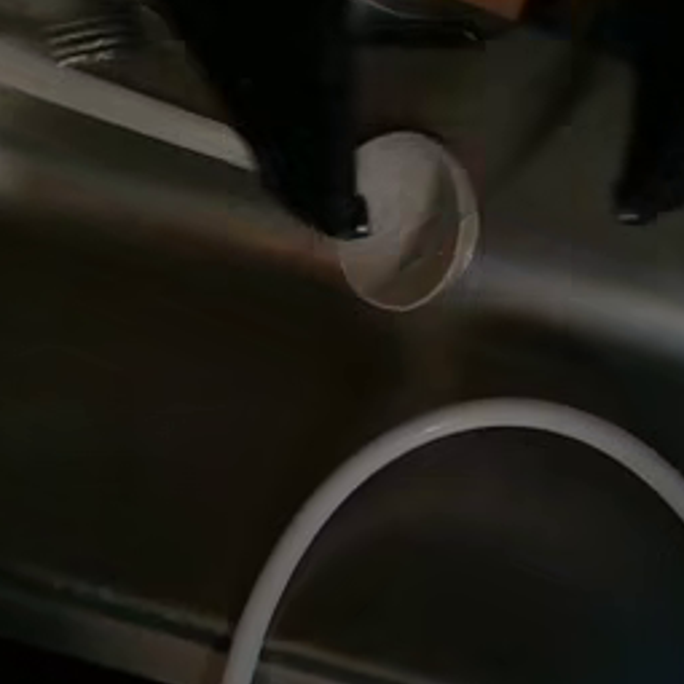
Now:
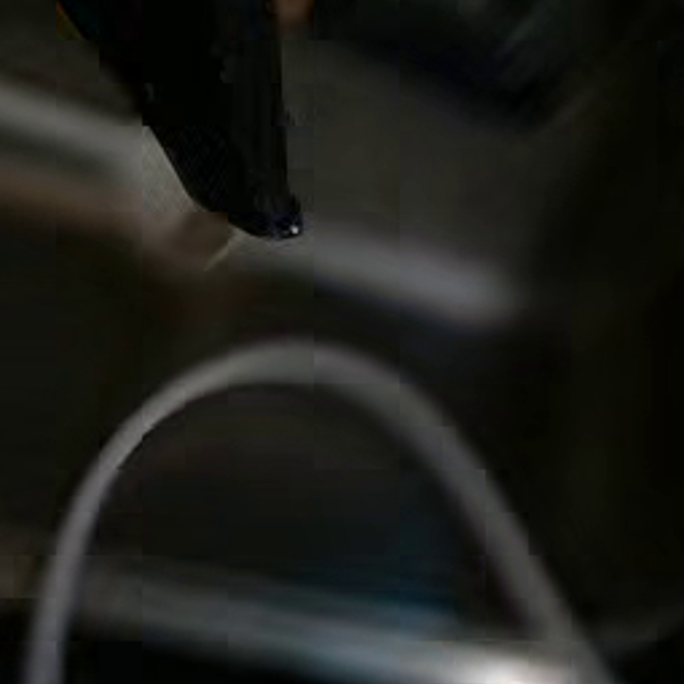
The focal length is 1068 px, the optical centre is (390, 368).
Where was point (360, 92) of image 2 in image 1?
[597, 100]
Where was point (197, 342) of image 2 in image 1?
[412, 399]
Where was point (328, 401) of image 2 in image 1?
[564, 469]
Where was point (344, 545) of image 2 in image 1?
[581, 646]
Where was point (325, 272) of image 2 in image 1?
[562, 319]
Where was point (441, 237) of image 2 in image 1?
out of view
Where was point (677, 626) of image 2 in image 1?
out of view
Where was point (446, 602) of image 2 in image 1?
out of view
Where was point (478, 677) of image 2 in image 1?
out of view
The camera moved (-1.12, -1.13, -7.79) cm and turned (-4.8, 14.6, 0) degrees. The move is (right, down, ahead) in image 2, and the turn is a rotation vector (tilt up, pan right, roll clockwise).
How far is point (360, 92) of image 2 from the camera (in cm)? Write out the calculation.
Same point in image 1: (597, 100)
Lens distortion: small
Corrected for the turn = (597, 100) rotated by (4.8, -14.6, 0) degrees = (324, 8)
Shift in y = 8 − 92 = -84 px
Pixels from centre = 8 − 368 = -360 px
Depth = (focal length × move down − pixels from centre × move ahead) ÷ shift = (1068 × (-1.13) − (-360) × (-7.79)) ÷ (-84) = (-1206.84 − 2804.4) ÷ (-84) = -4011.24 ÷ (-84) = 47.8 cm
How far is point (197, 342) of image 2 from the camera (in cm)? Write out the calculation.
Same point in image 1: (412, 399)
Lens distortion: small
Corrected for the turn = (412, 399) rotated by (4.8, -14.6, 0) degrees = (135, 309)
Shift in x = 135 − 197 = -62 px
Pixels from centre = 135 − 390 = -255 px
Depth = (focal length × move right − pixels from centre × move ahead) ÷ shift = (1068 × (-1.12) − (-255) × (-7.79)) ÷ (-62) = (-1196.16 − 1986.45) ÷ (-62) = -3182.61 ÷ (-62) = 51.3 cm
